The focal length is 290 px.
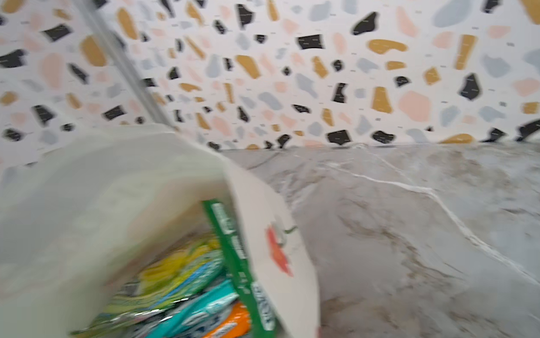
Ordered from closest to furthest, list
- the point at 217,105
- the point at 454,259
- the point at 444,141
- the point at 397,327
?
1. the point at 397,327
2. the point at 454,259
3. the point at 444,141
4. the point at 217,105

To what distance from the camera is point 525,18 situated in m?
0.357

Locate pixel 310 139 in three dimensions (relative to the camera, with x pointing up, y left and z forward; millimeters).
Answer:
(64, -101, 683)

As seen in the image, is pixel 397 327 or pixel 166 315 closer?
pixel 166 315

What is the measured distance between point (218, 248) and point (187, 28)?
1.786 ft

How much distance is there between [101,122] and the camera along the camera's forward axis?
0.812 metres

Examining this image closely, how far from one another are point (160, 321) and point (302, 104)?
19.22 inches

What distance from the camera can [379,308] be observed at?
1.018 ft

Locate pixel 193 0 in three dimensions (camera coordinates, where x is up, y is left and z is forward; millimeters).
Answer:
(313, 147, 633)

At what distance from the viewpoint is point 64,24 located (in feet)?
2.480

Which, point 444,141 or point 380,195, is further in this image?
point 444,141

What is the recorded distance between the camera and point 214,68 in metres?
0.711

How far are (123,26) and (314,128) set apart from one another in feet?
1.698

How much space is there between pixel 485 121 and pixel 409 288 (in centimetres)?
32.7

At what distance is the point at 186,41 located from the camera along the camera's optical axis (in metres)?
0.704

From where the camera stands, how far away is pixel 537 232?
292mm

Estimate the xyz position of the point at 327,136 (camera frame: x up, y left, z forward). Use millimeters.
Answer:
(69, -135, 654)

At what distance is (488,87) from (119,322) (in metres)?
0.564

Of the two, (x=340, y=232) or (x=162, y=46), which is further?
(x=162, y=46)

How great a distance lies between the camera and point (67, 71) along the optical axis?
0.759 metres

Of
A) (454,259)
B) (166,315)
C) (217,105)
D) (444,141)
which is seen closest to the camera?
(166,315)

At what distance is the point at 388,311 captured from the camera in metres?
0.302

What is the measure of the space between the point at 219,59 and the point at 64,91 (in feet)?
1.204
